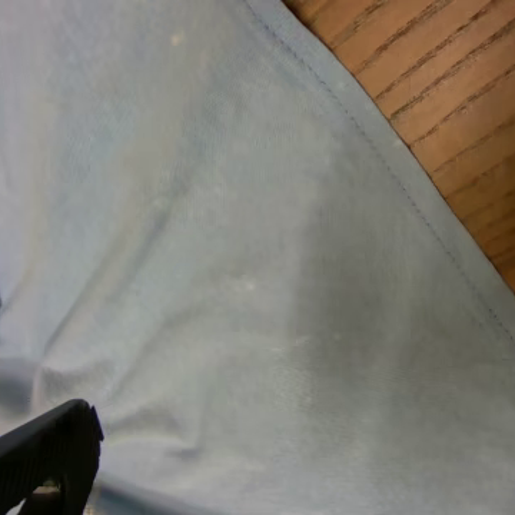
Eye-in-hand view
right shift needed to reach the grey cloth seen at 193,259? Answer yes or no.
No

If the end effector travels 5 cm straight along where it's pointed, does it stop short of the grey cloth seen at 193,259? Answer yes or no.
Yes

